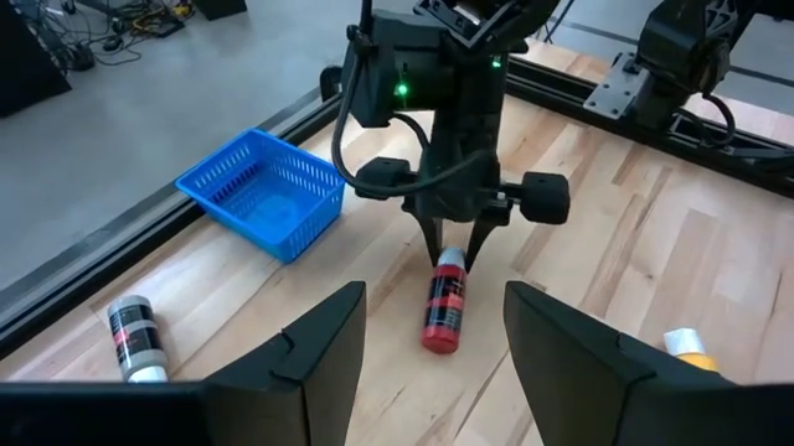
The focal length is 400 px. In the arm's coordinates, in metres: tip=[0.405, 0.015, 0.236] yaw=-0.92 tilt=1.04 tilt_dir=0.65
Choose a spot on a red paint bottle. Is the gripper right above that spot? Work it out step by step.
Red paint bottle: at (446, 311)
Spot straight below the gripper: below the picture
Gap right in the picture ≈ 0.028 m
Gap up in the picture ≈ 0.112 m
Picture right, in the arm's axes = (cos(yaw), sin(yaw)) = (cos(-0.92), sin(-0.92)) = (0.606, -0.796)
Picture up, in the arm's axes = (-sin(yaw), cos(yaw)) = (0.796, 0.606)
Move = gap right × picture right + gap up × picture up = 0.028 × (0.606, -0.796) + 0.112 × (0.796, 0.606) = (0.106, 0.046) m
Goal = tip + move = (0.405, 0.015) + (0.106, 0.046) = (0.511, 0.061) m
Length of the move = √(0.106² + 0.046²) = 0.116 m
Lined up (within 0.02 m)? 0.116 ≥ 0.02, so no
